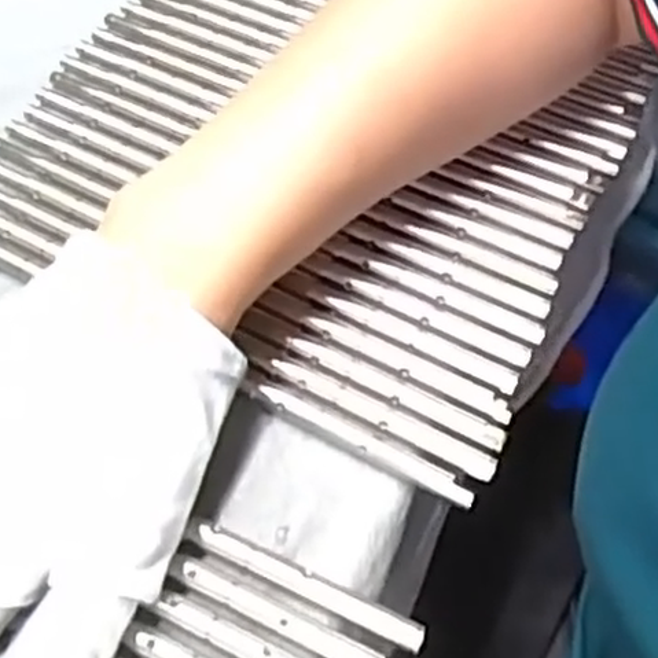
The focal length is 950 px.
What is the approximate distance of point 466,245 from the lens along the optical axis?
1.093 ft

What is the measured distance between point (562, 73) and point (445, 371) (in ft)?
0.352

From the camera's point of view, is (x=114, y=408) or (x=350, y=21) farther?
(x=350, y=21)

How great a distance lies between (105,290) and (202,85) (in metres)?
0.137

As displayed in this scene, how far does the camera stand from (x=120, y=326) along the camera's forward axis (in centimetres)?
26.1

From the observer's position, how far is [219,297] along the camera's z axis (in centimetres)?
26.2

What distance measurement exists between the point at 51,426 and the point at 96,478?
20mm

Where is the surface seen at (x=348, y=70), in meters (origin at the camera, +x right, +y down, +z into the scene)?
(0.006, -0.077, 0.279)

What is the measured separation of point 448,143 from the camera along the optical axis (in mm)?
308

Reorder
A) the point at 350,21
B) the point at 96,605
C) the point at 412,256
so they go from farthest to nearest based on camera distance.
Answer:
the point at 412,256 > the point at 350,21 > the point at 96,605

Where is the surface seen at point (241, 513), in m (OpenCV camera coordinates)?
(-0.027, 0.053, 0.289)

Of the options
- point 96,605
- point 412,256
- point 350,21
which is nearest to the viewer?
point 96,605

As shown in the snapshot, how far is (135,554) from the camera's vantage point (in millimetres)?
255

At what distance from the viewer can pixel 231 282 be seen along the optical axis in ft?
0.863

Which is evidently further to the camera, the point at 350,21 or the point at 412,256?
the point at 412,256

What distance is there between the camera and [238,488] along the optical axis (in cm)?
29.3

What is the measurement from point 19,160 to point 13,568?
0.163m

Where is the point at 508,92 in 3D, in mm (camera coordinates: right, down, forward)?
(59, -78, 310)

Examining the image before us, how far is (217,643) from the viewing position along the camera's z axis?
267 millimetres

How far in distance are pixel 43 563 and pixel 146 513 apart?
29 millimetres

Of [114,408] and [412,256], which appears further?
[412,256]

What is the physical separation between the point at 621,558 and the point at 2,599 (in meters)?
0.155

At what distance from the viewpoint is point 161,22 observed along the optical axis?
38.8cm
